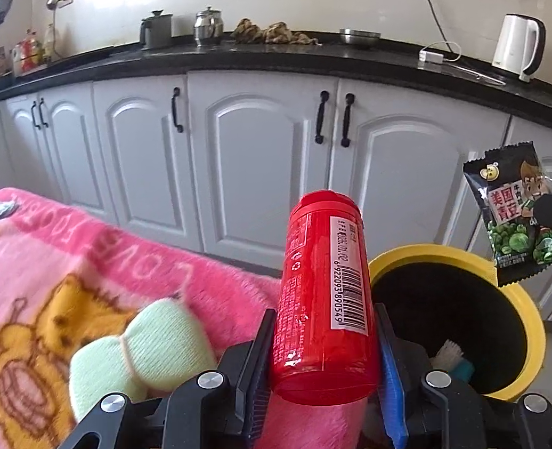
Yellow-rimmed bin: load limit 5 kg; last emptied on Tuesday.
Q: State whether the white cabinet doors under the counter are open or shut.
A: Shut
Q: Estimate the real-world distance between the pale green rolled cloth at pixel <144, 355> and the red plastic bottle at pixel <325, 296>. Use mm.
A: roughly 174 mm
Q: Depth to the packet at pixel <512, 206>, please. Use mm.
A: roughly 150 mm
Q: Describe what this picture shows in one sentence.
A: A black gripper holds a red container with a barcode over a pink patterned blanket, with a yellow-rimmed black bin, a hanging snack packet and white kitchen cabinets beyond.
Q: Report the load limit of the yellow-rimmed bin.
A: The load limit of the yellow-rimmed bin is 5 kg.
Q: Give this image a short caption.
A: Gripper holding a red container in a kitchen
